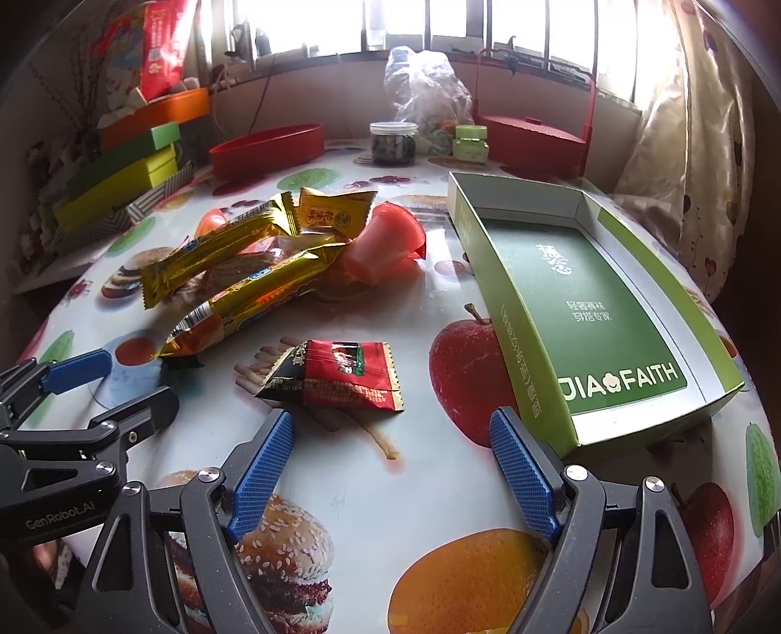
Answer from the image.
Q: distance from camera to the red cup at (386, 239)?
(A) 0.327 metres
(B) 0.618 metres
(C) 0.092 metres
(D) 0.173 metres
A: D
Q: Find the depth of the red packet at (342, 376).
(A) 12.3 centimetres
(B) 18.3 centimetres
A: A
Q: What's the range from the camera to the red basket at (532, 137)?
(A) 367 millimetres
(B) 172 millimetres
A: A
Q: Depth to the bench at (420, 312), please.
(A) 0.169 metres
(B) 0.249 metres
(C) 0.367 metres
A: A
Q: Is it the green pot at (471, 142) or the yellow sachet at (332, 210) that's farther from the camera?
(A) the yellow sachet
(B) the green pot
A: B
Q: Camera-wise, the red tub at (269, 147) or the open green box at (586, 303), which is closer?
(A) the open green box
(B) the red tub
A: A
